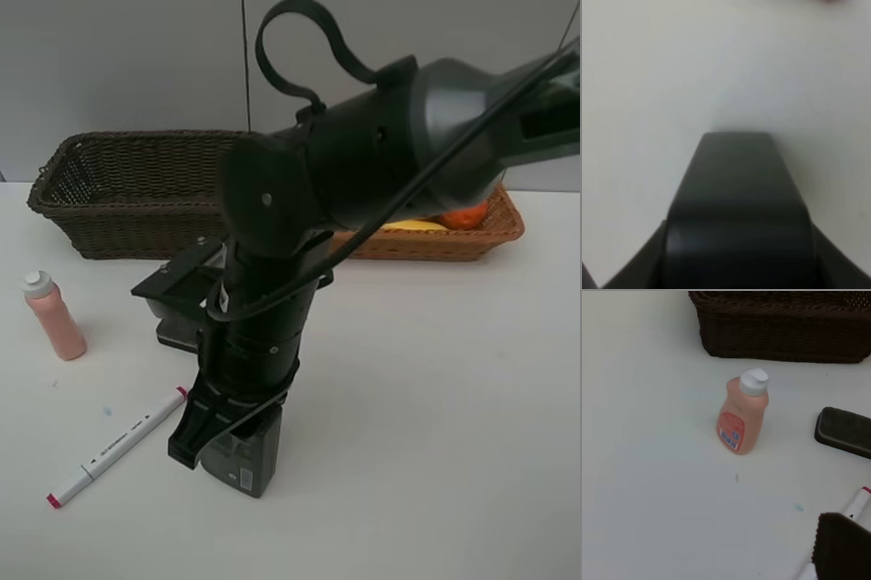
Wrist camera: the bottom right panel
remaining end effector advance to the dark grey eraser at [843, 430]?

30.1 cm

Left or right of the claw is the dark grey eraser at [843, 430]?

right

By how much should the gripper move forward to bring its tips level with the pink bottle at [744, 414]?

24.1 cm

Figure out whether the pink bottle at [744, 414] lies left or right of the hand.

right

